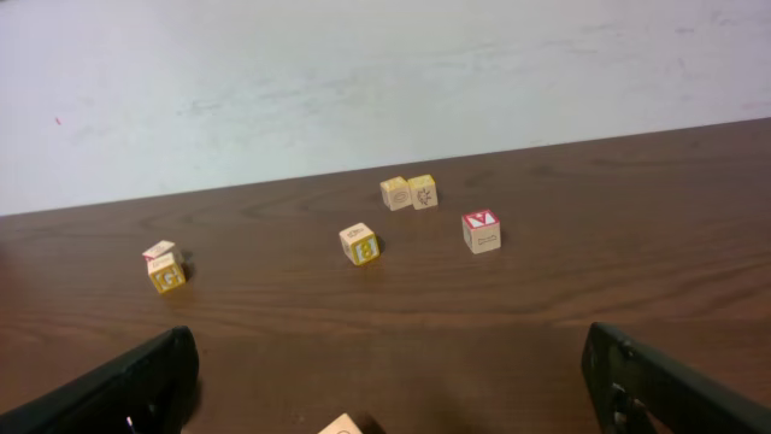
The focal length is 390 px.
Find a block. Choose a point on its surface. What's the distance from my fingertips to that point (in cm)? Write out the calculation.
Where the fingertips would meet: pixel (381, 359), depth ≈ 9.5 cm
Block: pixel (357, 236), depth ≈ 41.0 cm
Forward = object depth − fingertip depth = 41.0 − 9.5 = 31.5 cm
Right of the fingertips ≈ -2.6 cm
Down from the fingertips ≈ -1.2 cm
Straight-line distance = √(forward² + right² + down²) = √(31.5² + (-2.6)² + (-1.2)²) = 31.6 cm
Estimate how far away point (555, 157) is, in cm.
54.1
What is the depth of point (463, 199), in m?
0.494
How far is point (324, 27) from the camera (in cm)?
52.4
